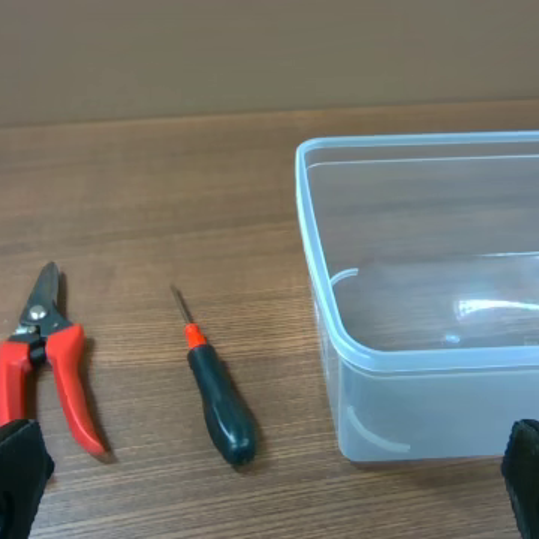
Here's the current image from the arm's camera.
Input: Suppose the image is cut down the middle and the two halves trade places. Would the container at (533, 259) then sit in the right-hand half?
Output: No
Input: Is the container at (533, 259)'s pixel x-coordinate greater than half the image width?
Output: Yes
